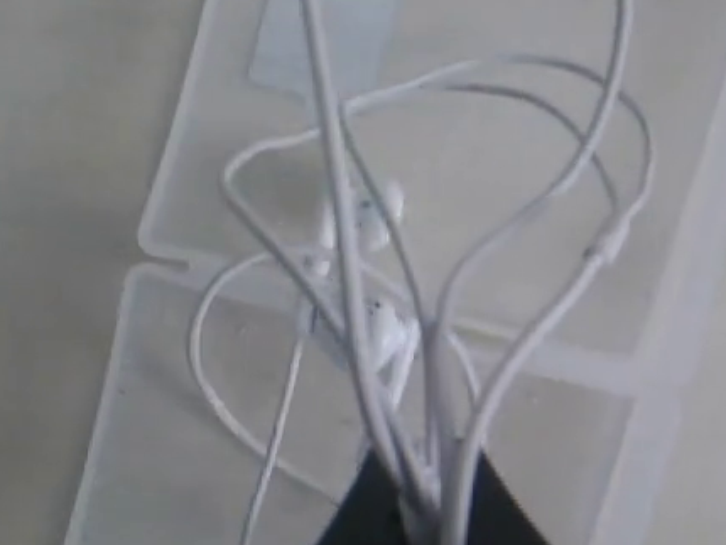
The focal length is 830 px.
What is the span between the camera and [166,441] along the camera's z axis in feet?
0.573

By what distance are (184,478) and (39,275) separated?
0.051m

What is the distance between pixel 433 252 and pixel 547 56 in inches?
1.89

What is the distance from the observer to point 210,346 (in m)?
0.173

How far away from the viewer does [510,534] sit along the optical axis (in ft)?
0.290

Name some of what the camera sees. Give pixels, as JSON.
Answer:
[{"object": "white earphone cable", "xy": [465, 205]}]

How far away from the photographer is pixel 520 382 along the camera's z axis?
179 millimetres

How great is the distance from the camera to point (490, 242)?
0.577 feet

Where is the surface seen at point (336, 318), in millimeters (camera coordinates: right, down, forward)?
(-5, 9, 169)

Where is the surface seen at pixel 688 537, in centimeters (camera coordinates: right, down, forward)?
(7.4, 6.0, 18.7)

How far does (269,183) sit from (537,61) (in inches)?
2.43

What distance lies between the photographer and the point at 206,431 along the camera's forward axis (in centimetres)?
17.5

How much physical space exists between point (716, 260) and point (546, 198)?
42 mm

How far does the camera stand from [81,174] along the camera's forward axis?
170mm

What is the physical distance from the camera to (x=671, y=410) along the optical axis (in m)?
0.184
